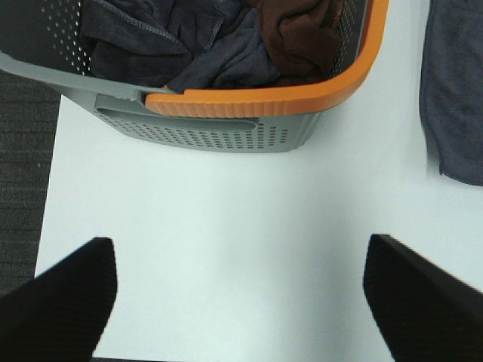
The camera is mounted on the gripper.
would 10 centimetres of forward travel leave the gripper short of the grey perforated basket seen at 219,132 Yes.
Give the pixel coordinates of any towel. 456,99
